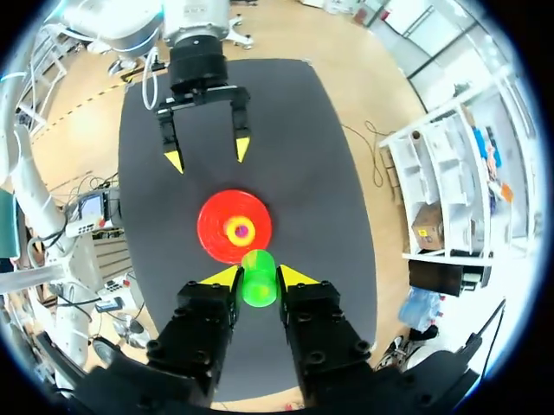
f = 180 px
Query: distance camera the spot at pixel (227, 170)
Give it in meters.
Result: 0.427 meters
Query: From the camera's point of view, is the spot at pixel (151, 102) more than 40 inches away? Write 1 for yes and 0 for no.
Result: 0
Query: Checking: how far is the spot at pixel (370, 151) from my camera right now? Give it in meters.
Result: 1.332 meters
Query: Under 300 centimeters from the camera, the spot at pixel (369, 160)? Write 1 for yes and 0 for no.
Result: 1
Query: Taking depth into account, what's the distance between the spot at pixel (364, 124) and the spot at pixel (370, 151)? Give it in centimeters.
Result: 26.4 centimeters
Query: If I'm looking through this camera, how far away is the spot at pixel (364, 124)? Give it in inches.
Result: 53.5 inches
